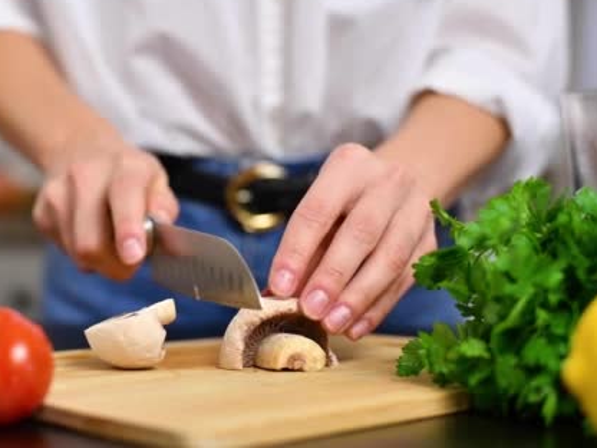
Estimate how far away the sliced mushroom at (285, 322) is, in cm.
121.5
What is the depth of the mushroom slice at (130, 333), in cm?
118.7
